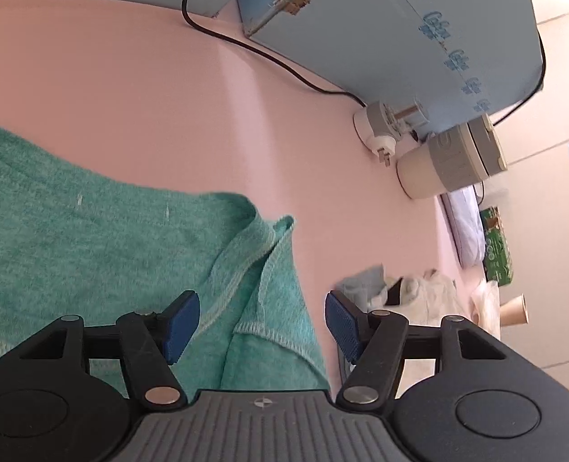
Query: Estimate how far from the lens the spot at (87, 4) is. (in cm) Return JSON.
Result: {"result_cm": 16.2}
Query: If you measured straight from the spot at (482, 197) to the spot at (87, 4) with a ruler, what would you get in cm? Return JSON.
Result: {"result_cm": 198.0}
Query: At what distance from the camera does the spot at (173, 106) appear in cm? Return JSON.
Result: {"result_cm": 20.2}
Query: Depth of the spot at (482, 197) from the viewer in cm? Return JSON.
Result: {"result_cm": 168.2}
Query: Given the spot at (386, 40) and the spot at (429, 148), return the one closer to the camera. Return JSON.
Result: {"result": "spot at (386, 40)"}
